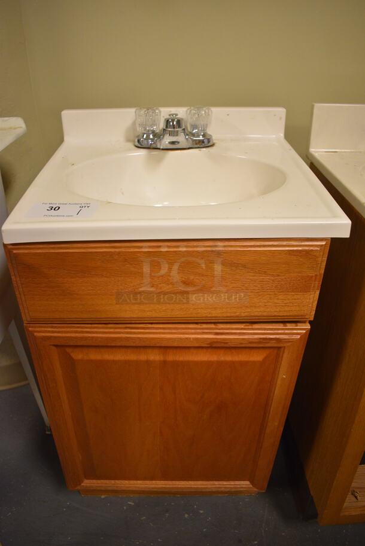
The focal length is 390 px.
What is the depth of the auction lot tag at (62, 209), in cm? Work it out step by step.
Edge pixels: (29, 210), (95, 210)
Actual size ~ 9.9 cm
Size in pixels = 95 - 29 = 66 px
Distance = focal length * actual size / size in pixels = 390 * 9.9 / 66 = 58.5 cm
